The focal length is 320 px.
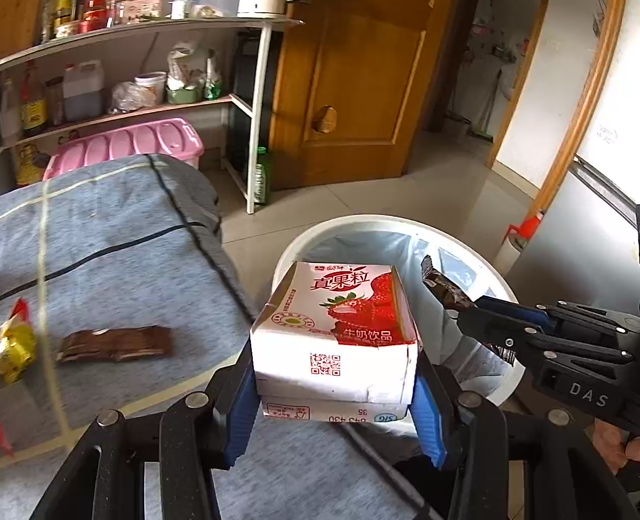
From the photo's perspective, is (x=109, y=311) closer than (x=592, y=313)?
No

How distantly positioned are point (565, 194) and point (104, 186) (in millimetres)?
830

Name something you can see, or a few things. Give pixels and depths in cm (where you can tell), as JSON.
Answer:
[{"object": "white trash bin", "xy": [298, 247], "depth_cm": 29.1}, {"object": "sachet", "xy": [446, 293], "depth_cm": 18.6}, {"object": "yellow wrapper", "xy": [17, 350]}, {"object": "blue checked tablecloth", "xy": [98, 227], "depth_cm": 26.5}, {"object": "metal shelf", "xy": [266, 70]}, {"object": "strawberry milk carton", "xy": [338, 334], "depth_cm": 9.5}]

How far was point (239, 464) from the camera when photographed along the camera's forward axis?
14.5 cm

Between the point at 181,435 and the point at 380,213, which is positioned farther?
the point at 380,213

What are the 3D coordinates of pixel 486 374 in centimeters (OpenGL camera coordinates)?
(15.9, -11.1, -25.8)

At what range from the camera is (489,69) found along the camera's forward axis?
261.9cm

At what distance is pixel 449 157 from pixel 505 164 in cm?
50.3

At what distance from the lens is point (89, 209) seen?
282 mm

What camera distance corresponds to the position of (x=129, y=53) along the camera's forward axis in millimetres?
868

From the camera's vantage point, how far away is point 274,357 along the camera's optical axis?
0.302 ft

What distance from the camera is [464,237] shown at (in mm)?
1360

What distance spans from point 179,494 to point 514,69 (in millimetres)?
4039

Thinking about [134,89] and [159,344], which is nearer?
[159,344]

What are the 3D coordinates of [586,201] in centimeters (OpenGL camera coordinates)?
(55.9, 12.4, -47.6)

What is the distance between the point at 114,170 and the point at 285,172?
1009mm

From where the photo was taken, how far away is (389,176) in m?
1.64

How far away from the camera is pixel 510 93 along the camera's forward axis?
2744 mm
